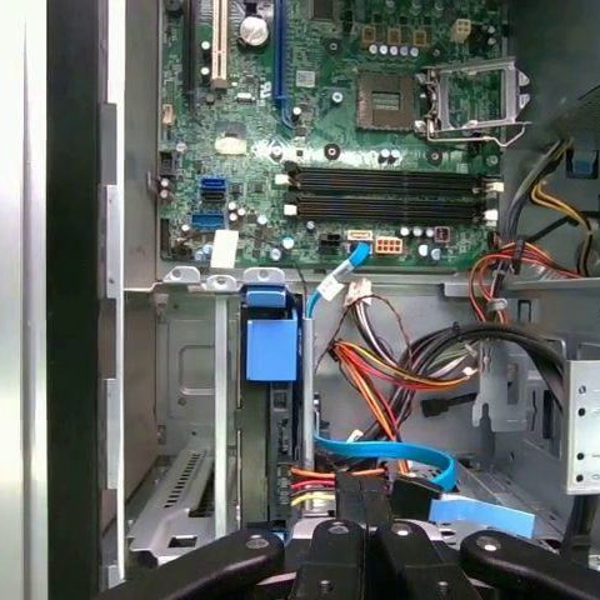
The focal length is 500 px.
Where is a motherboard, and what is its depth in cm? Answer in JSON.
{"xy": [296, 144], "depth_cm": 34.9}
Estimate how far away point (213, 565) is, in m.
0.09
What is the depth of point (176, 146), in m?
0.34
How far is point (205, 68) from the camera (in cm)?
33.8
